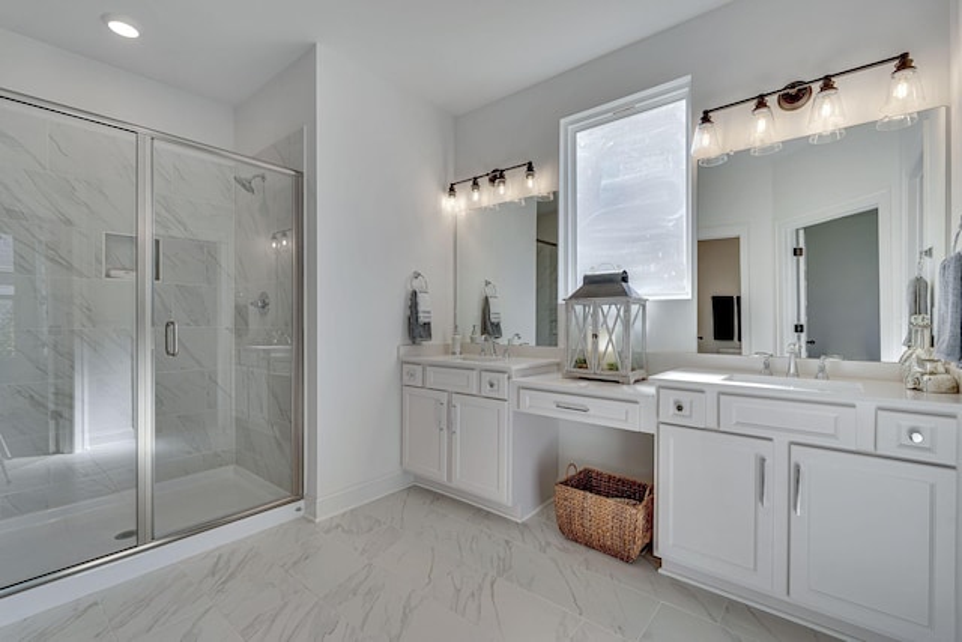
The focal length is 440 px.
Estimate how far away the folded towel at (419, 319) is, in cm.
310.0
